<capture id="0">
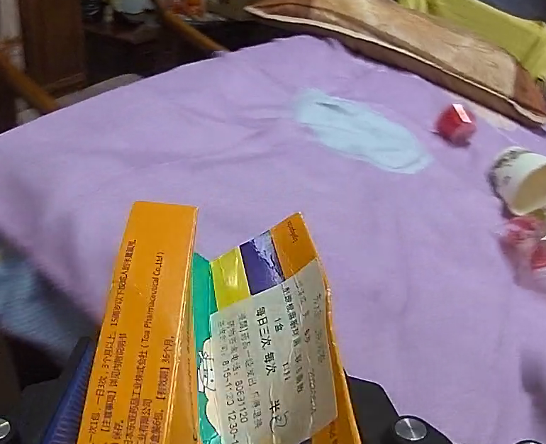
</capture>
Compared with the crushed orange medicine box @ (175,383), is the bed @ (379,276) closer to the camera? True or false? false
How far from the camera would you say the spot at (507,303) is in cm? about 28.1 centimeters
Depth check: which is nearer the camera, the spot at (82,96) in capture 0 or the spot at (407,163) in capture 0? the spot at (407,163) in capture 0
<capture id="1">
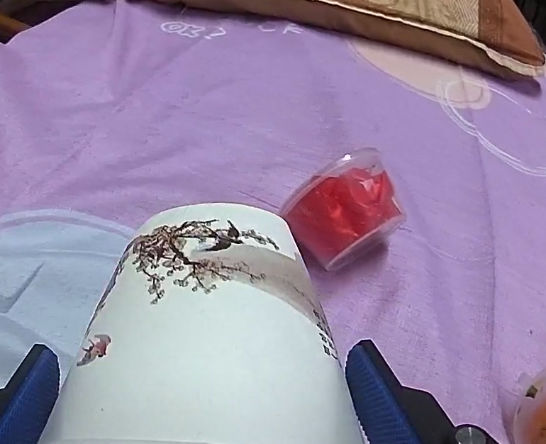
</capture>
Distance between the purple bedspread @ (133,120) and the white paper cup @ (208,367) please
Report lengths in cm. about 19.2 centimeters
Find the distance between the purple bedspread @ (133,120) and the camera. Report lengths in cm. about 24.2 centimeters
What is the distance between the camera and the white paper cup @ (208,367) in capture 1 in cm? about 8.7 centimeters
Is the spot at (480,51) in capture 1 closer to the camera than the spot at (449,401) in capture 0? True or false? false
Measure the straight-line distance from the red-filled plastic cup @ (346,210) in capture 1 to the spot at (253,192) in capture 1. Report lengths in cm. about 6.1 centimeters
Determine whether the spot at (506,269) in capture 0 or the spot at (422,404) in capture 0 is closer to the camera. the spot at (422,404) in capture 0
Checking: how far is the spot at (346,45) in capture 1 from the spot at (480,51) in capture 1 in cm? about 14.7 centimeters
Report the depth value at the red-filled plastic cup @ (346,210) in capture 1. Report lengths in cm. about 17.0 centimeters
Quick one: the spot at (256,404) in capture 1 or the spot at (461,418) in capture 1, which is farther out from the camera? the spot at (461,418) in capture 1
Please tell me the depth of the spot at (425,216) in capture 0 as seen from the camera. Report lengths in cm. about 33.8 centimeters
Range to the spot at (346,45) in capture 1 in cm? about 37.7 centimeters
